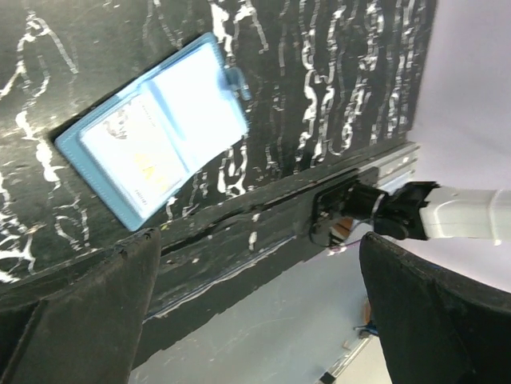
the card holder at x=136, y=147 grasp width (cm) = 10
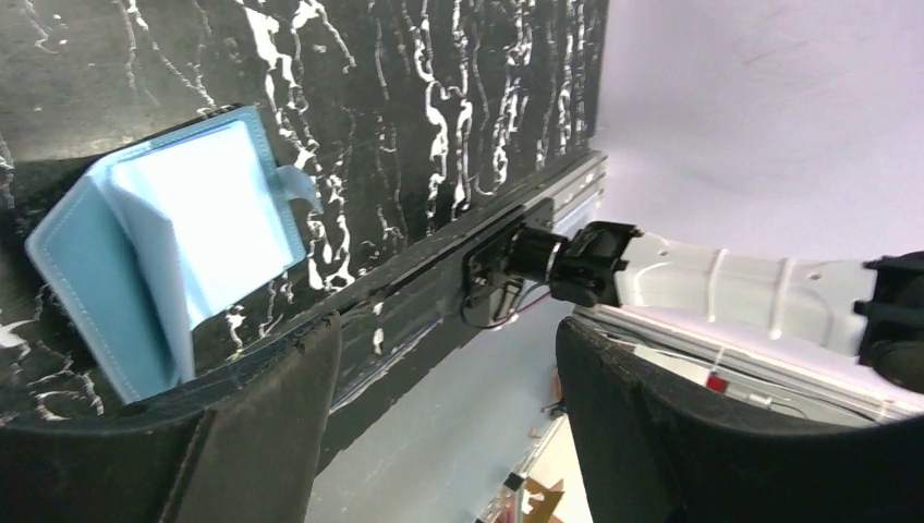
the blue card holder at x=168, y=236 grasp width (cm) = 10
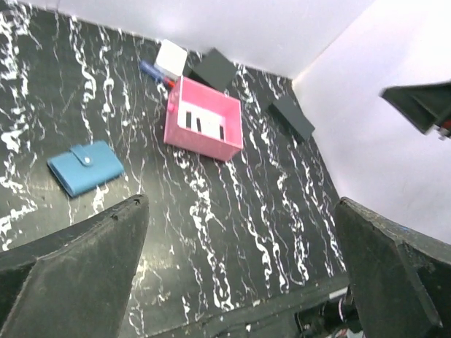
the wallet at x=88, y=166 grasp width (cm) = 11
